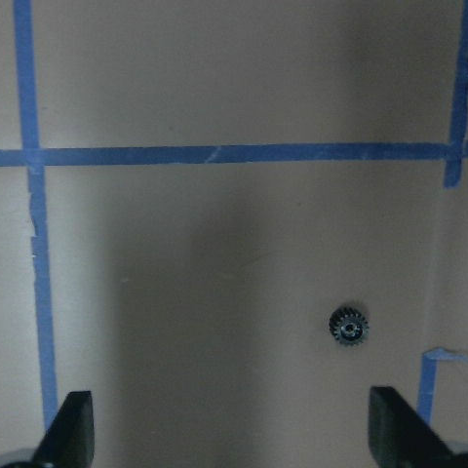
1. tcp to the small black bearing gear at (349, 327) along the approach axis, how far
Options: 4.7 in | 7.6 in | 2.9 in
4.7 in
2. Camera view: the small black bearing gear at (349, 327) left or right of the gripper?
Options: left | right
right
